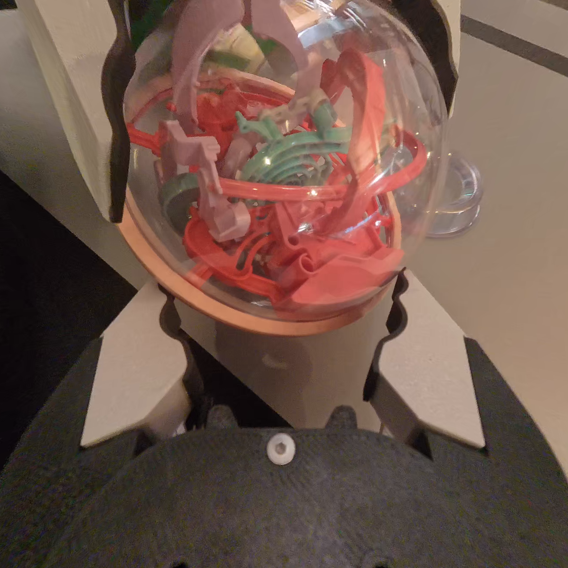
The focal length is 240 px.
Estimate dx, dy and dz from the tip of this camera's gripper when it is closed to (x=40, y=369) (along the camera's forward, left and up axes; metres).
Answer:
(0.020, 0.176, -0.077)

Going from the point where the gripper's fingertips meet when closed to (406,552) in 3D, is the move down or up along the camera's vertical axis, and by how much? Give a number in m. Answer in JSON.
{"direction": "down", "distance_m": 0.057}

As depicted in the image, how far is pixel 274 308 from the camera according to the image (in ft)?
0.308

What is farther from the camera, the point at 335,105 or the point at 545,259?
the point at 545,259

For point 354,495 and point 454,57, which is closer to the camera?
point 354,495

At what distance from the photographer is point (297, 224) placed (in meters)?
0.085

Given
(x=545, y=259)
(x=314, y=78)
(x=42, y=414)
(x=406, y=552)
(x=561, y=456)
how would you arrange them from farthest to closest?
(x=545, y=259)
(x=561, y=456)
(x=314, y=78)
(x=42, y=414)
(x=406, y=552)

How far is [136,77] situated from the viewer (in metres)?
0.087

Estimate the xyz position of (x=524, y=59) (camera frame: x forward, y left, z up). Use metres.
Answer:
(0.339, -0.341, 0.320)

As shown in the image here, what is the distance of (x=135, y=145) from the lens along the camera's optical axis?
0.089 meters

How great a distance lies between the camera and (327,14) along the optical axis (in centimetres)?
8.3

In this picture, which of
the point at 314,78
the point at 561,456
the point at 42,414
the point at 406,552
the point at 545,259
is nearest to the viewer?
the point at 406,552

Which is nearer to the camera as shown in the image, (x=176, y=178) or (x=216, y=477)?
(x=216, y=477)

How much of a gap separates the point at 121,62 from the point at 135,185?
3.6 cm

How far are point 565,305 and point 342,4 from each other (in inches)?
10.92

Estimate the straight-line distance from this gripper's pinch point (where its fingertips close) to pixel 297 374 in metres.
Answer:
0.086

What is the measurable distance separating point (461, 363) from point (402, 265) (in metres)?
0.042

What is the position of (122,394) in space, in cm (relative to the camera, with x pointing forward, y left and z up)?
(6.3, 4.3, -2.9)

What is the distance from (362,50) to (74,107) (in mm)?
94

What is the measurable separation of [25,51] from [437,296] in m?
0.550

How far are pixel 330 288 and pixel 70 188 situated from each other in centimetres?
27.7

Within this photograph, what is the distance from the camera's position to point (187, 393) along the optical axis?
69 mm

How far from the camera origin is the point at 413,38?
0.308ft

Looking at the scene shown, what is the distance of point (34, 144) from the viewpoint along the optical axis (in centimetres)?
24.5

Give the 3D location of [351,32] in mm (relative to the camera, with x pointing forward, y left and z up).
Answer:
(84, -24, 89)

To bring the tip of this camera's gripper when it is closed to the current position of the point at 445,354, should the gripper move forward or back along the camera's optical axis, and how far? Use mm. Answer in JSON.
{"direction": "back", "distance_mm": 77}

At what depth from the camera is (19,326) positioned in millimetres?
178
